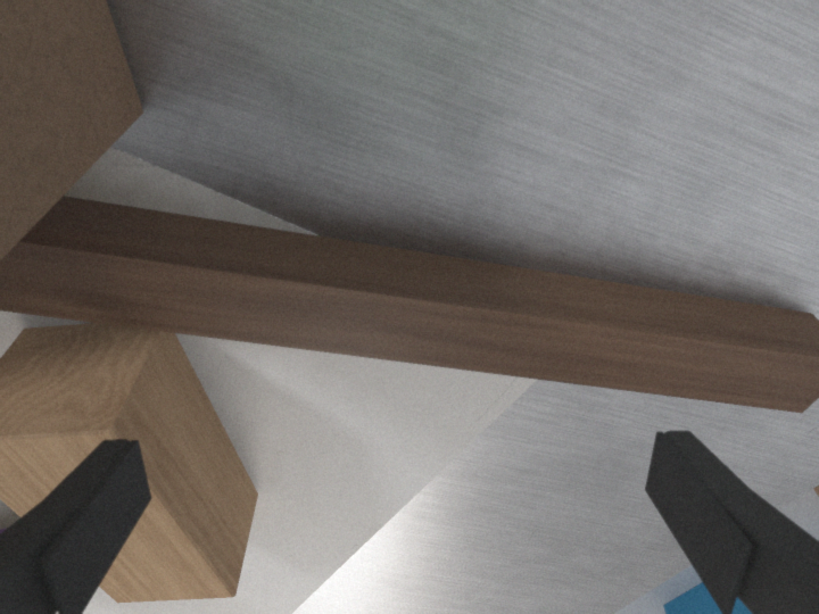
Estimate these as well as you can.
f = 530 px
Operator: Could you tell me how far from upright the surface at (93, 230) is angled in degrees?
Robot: ~0 deg
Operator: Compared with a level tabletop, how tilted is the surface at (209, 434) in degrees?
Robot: ~90 deg
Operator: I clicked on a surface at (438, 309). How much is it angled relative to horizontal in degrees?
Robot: ~0 deg
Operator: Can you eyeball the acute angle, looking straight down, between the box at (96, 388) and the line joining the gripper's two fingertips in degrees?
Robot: ~85 deg
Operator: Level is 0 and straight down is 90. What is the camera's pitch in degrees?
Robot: ~49 deg
